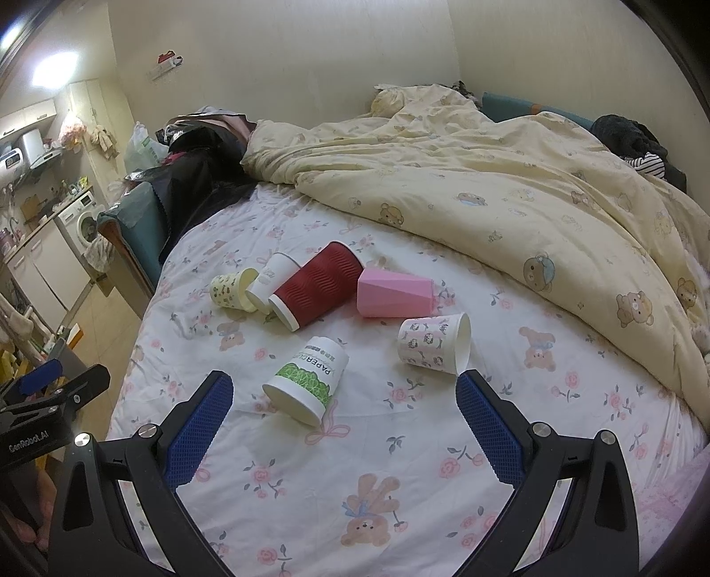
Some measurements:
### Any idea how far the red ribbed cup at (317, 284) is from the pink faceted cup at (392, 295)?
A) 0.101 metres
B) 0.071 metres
A

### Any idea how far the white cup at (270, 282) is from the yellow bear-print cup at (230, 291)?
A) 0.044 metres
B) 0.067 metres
B

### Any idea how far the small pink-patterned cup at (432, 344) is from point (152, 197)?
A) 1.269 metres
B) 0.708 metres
B

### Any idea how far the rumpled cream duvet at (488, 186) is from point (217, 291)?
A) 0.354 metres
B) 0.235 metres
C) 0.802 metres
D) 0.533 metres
D

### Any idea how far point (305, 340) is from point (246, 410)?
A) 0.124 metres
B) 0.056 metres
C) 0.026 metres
A

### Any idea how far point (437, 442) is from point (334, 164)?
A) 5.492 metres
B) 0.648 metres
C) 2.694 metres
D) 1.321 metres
B

